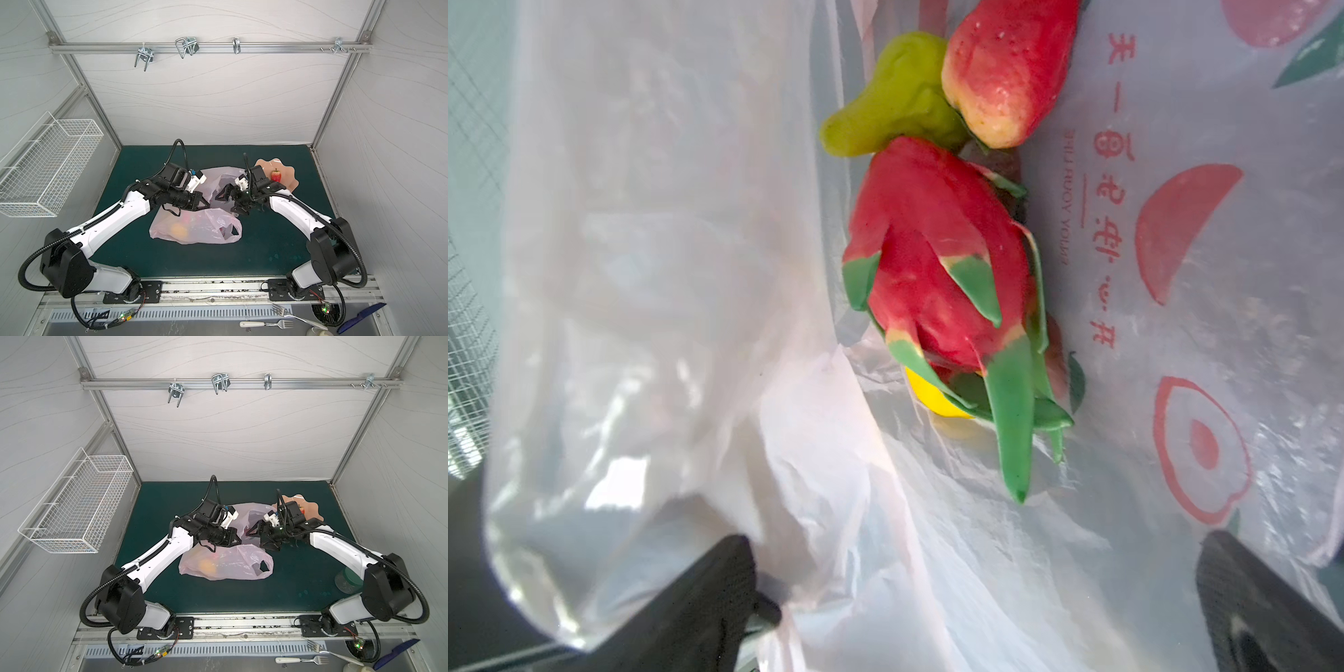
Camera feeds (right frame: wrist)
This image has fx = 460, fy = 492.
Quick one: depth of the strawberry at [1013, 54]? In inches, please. About 7.3in
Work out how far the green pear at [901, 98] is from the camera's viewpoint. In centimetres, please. About 24.1cm
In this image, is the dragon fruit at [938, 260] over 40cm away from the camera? No
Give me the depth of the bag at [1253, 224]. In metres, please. About 0.148m
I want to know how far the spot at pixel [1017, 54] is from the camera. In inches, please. About 7.3in
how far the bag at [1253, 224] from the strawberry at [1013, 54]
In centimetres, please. About 11.8cm
